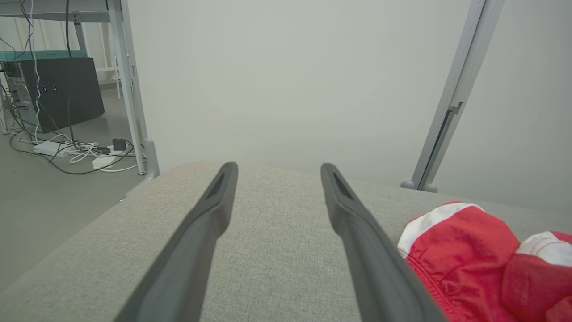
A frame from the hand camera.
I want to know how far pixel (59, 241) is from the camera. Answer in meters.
0.667
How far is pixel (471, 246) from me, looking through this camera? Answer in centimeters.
21.1
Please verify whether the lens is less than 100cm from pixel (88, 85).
No.
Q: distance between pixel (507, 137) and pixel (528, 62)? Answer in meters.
0.200
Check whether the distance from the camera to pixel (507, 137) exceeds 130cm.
No.
